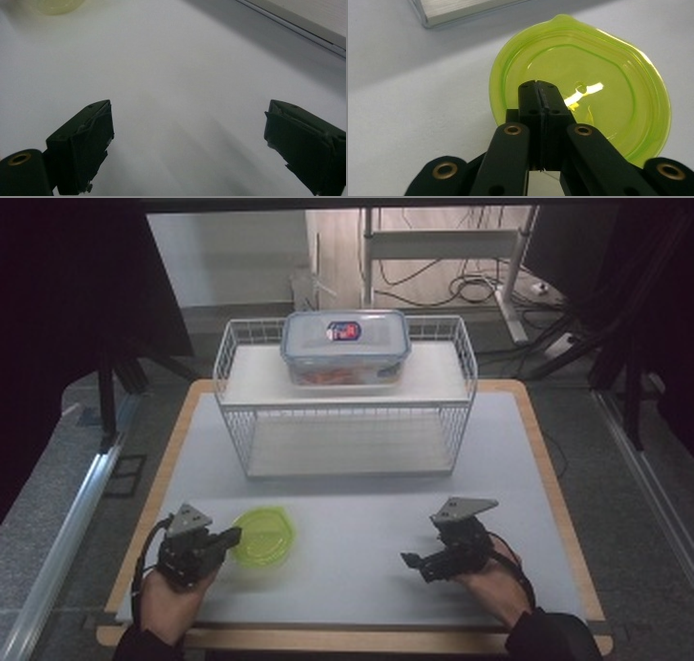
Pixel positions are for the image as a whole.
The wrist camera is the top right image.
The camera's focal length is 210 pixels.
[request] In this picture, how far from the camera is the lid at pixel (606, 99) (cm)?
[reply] 17.0 cm
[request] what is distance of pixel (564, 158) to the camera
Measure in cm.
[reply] 8.2 cm
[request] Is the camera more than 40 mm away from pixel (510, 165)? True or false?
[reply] true
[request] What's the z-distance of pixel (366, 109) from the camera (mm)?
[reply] 162 mm
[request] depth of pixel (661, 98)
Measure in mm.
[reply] 161 mm
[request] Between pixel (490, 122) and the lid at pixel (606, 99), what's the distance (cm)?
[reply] 9.6 cm
